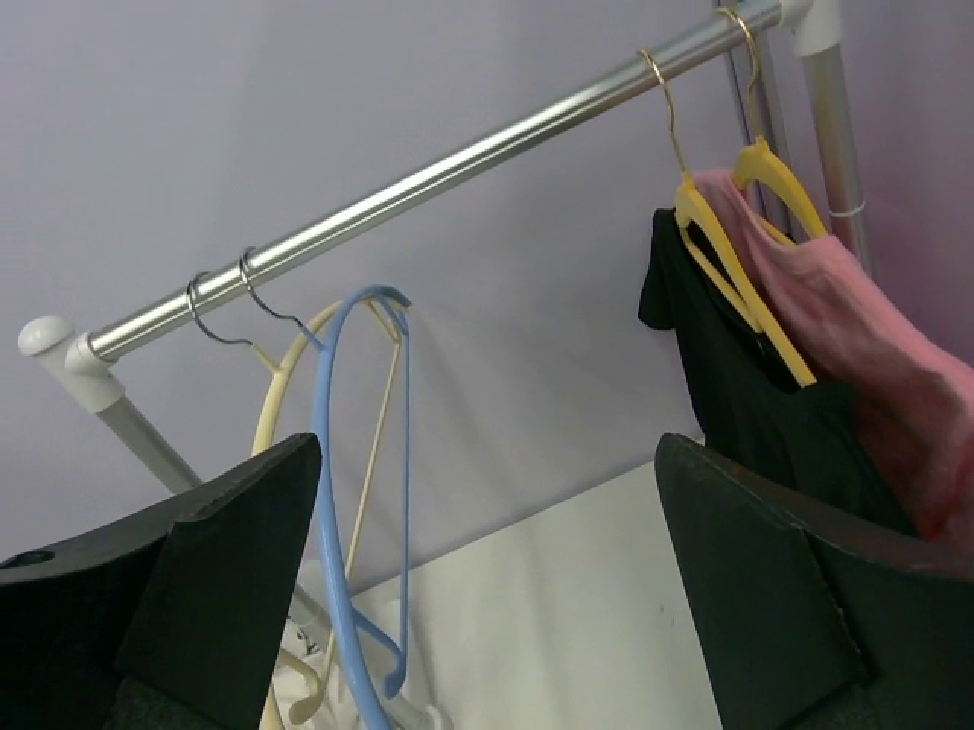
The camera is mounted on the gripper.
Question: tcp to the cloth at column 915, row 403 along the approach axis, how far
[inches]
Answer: 3.7 inches

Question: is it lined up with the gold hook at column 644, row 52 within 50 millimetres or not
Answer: no

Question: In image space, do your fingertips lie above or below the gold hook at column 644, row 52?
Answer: below

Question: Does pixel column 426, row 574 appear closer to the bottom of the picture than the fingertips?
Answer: yes

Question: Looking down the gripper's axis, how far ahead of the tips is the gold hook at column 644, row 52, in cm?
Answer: 26.4 centimetres

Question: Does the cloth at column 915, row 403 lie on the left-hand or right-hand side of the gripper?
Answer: right

